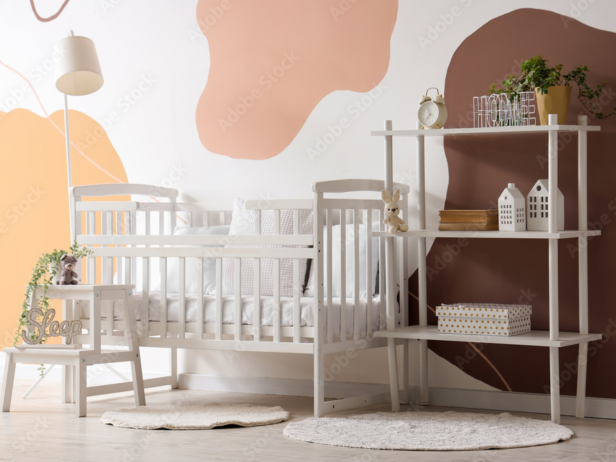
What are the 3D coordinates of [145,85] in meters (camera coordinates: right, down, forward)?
(-0.75, -0.67, 6.75)

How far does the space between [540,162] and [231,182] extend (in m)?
1.58

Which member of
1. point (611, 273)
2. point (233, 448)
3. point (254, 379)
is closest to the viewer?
point (233, 448)

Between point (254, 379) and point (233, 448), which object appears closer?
point (233, 448)

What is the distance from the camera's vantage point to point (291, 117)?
619 centimetres

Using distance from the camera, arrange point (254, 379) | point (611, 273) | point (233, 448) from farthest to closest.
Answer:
point (254, 379) > point (611, 273) > point (233, 448)

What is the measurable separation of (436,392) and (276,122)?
4.56 feet

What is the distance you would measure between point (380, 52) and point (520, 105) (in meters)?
0.82

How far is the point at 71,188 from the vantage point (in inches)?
239

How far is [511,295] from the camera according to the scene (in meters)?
5.46

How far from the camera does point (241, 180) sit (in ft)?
20.9

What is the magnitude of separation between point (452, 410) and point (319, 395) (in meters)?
0.68

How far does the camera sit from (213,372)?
21.1 feet

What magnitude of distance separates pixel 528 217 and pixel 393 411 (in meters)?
0.87

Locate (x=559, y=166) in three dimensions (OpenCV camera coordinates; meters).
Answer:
(0.92, -0.23, 5.33)

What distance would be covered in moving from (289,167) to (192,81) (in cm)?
71

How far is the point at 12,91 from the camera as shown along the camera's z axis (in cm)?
726

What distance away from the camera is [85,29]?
6.98 m

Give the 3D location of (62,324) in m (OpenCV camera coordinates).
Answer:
(-0.94, 0.36, 5.57)

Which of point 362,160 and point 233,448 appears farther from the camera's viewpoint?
point 362,160

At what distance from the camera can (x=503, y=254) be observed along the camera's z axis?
548cm

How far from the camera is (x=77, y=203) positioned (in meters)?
6.03

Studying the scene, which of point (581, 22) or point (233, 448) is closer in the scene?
point (233, 448)
